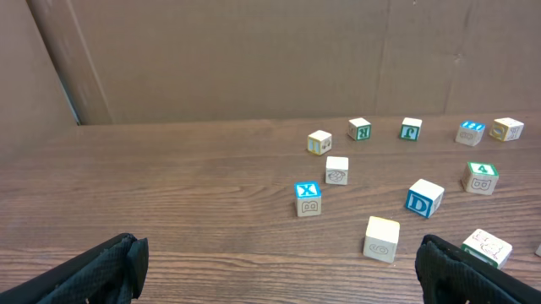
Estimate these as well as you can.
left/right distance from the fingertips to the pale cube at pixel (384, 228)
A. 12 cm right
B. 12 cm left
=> A. 12 cm right
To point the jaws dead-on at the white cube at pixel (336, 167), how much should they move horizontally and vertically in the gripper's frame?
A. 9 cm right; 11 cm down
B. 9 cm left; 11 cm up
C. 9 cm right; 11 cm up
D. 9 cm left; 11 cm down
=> A. 9 cm right; 11 cm down
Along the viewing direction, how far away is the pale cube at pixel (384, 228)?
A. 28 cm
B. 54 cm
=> A. 28 cm
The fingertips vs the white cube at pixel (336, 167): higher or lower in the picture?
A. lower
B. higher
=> A. lower
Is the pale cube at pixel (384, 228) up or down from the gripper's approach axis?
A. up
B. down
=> B. down
